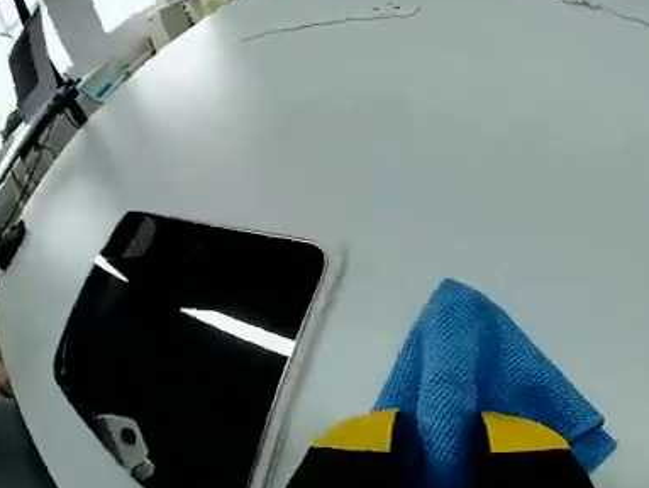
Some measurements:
Looking through the camera, point column 377, row 87 is about 26.7 cm away.
The camera depth at point column 637, row 392 is 8.7 cm.
From point column 377, row 87 to point column 637, row 392 it is 26.9 cm.
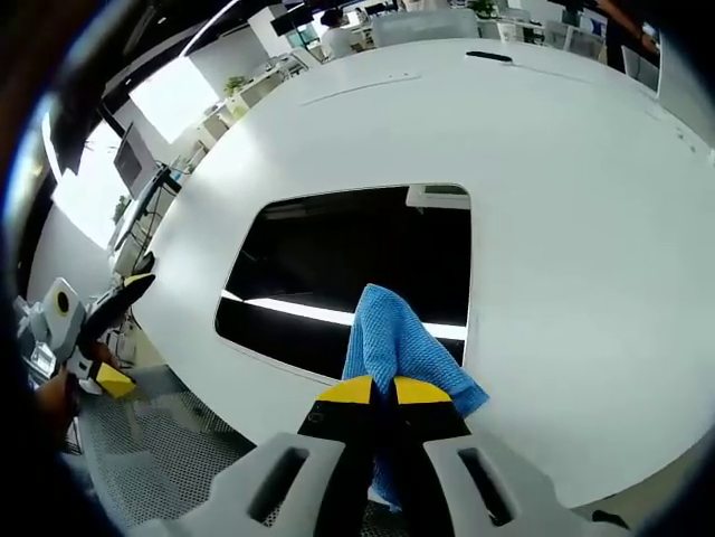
Looking through the camera, point column 444, row 316 is about 13.4 cm away.
The camera depth at point column 425, row 383 is 9.5 cm.
From point column 237, row 399 to point column 425, row 383 it is 16.2 cm.
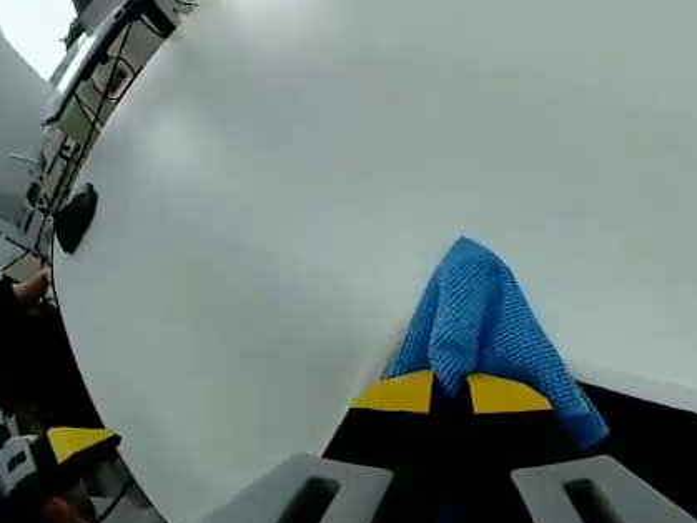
Looking through the camera, point column 533, row 350 is about 9.7 cm away.
The camera depth at point column 203, row 280 is 21.2 cm.
From point column 203, row 280 to point column 513, row 129 it is 20.1 cm.
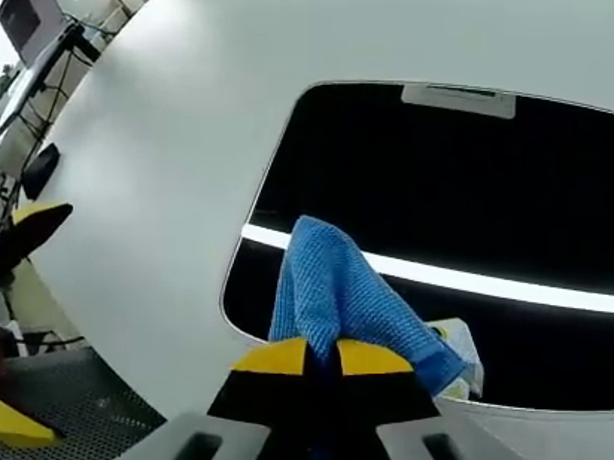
Looking through the camera, point column 215, row 392 is about 14.8 cm away.
The camera depth at point column 391, row 8 is 20.7 cm.
From point column 248, row 155 to point column 257, row 119 it is 3.1 cm.
